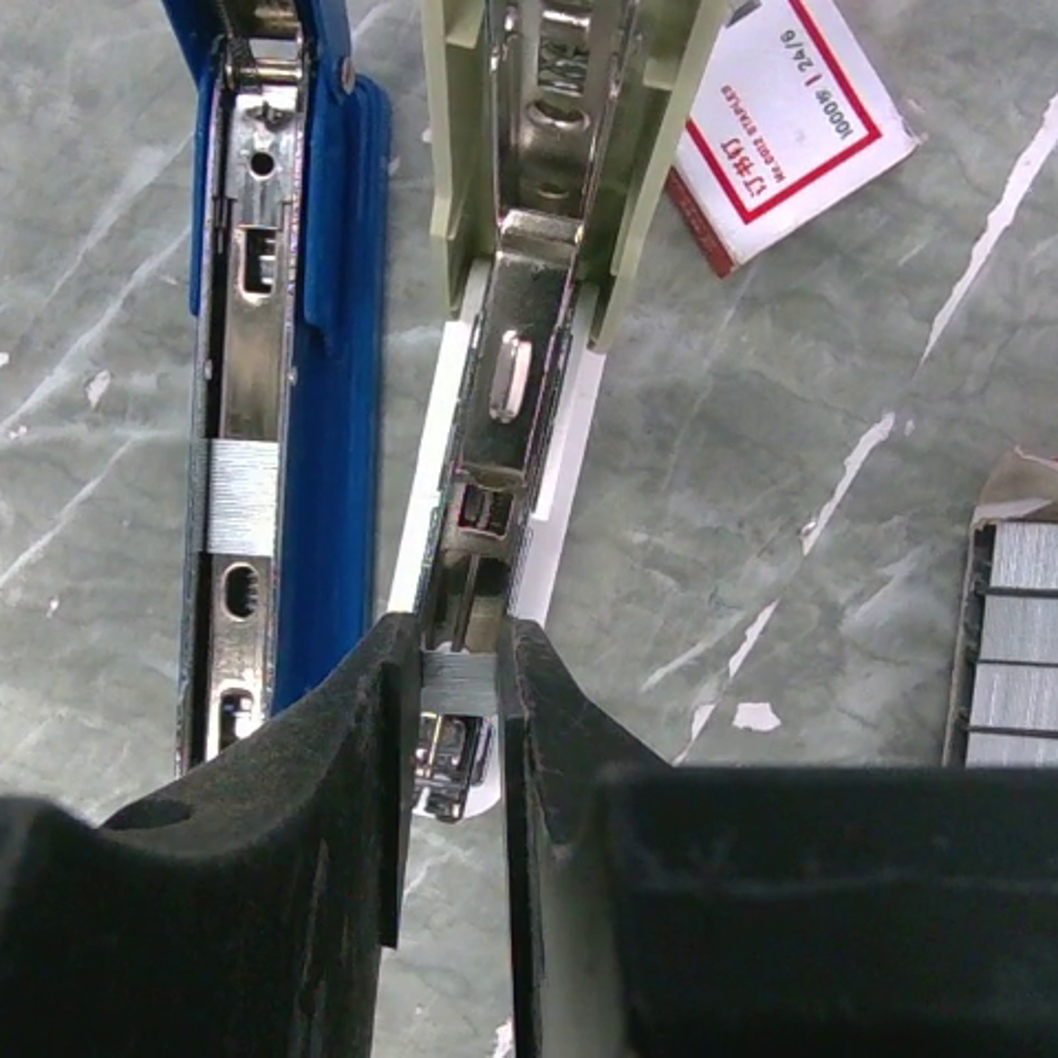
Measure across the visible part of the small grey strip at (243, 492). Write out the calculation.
True span ~ 1.9 cm
Edges: (241, 553), (245, 441)
Apparent span = sqrt((245 - 241)**2 + (553 - 441)**2) = 112 px
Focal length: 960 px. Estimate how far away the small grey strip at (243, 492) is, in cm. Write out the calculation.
Depth = focal length * true span / apparent span = 960 * 1.9 / 112 = 16.3 cm
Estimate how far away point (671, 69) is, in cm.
9.5
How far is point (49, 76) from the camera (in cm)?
18.1
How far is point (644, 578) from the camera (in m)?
0.187
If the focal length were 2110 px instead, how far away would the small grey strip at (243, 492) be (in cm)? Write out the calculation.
Depth = focal length * true span / apparent span = 2110 * 1.9 / 112 = 35.8 cm
